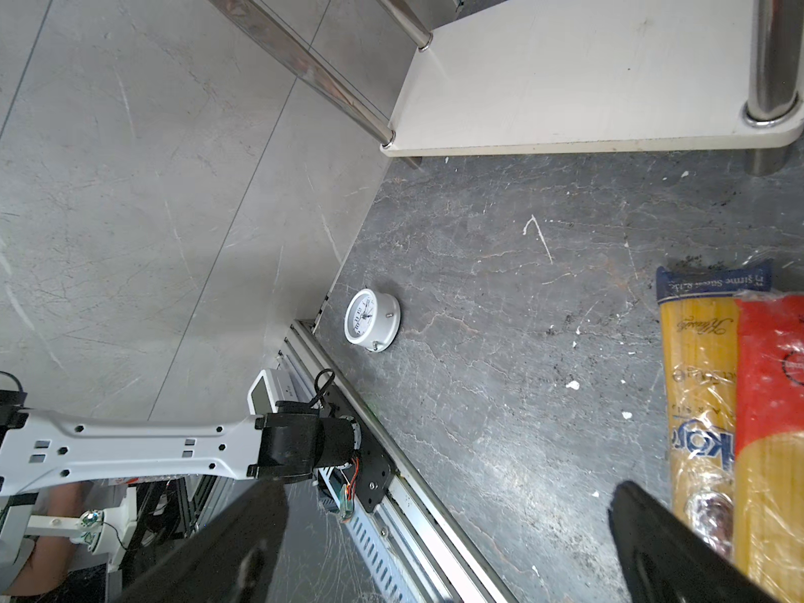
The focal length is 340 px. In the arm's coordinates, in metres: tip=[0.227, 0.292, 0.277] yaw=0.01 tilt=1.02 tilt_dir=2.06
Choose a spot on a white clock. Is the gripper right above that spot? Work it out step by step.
White clock: at (373, 319)
Going straight down, the gripper lands at: (631, 462)
Offset right in the picture: about -0.291 m
Offset up in the picture: about 0.173 m
Picture right, in the arm's axes = (cos(yaw), sin(yaw)) = (cos(0.01), sin(0.01)) = (1.000, 0.010)
Picture up, in the arm's axes = (-sin(yaw), cos(yaw)) = (-0.010, 1.000)
Move = offset right * picture right + offset up * picture up = -0.291 * (1.000, 0.010) + 0.173 * (-0.010, 1.000) = (-0.293, 0.170) m
New position = tip + move = (0.227, 0.292) + (-0.293, 0.170) = (-0.066, 0.462) m
Length of the move = sqrt((-0.293)^2 + 0.170^2) = 0.339 m
Lined up (within 0.02 m)? 0.339 >= 0.02, so no
